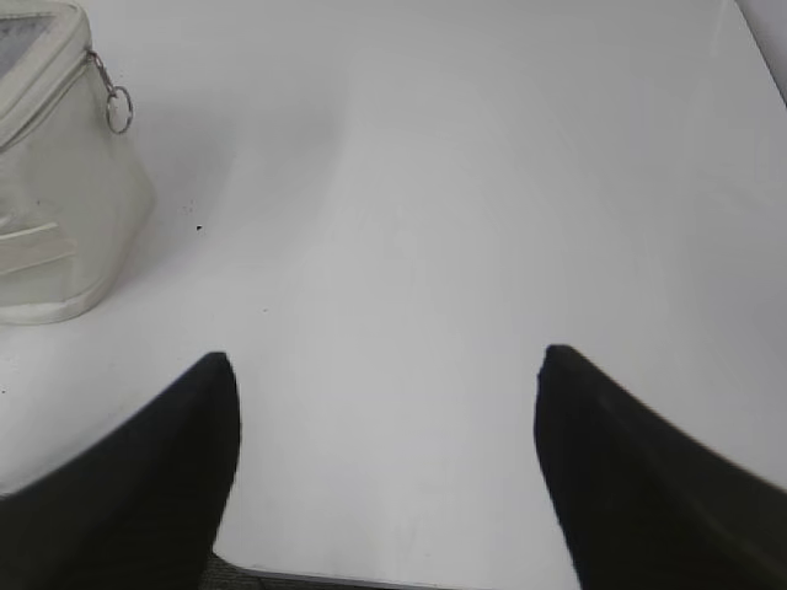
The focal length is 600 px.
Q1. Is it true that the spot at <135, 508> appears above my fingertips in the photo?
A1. No

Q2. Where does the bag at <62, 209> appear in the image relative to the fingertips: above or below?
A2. Above

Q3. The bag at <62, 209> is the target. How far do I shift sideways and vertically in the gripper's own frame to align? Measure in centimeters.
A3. 16.4cm left, then 2.6cm down

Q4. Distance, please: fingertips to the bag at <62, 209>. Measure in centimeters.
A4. Approx. 26.1cm

